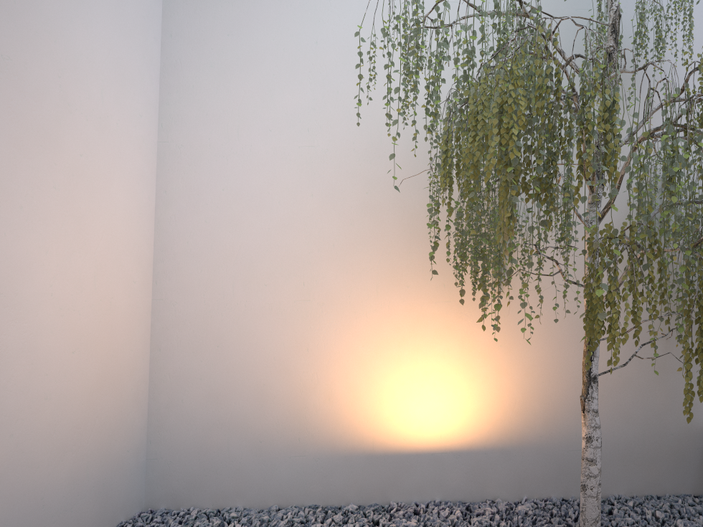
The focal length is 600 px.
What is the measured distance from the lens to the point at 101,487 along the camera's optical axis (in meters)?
3.27

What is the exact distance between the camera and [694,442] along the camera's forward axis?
314cm

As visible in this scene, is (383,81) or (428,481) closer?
(428,481)

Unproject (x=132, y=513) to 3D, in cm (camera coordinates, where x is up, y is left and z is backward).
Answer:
(-133, 110, -353)

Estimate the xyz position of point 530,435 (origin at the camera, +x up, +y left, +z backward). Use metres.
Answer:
(-1.00, -1.02, -3.31)

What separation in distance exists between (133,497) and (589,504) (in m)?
2.39

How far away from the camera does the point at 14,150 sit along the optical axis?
276 centimetres

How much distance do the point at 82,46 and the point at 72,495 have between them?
6.56ft

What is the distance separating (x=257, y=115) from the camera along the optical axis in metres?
3.76

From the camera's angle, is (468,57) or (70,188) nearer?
(468,57)

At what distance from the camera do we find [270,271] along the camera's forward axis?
3.66m

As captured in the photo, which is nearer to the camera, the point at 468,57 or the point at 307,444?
the point at 468,57

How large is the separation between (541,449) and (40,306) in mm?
2498

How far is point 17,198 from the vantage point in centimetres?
277

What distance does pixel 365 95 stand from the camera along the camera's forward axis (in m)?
3.67

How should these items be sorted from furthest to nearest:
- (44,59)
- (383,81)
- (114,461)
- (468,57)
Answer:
(383,81) > (114,461) > (44,59) > (468,57)

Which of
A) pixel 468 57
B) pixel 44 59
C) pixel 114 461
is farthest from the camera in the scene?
pixel 114 461

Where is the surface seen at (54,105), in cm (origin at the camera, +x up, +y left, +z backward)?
(64, 119, -299)

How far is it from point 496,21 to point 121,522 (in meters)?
3.37

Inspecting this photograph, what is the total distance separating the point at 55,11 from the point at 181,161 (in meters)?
0.96

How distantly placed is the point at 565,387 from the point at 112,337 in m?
2.37

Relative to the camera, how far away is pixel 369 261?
3572 millimetres

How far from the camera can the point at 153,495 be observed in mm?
3646
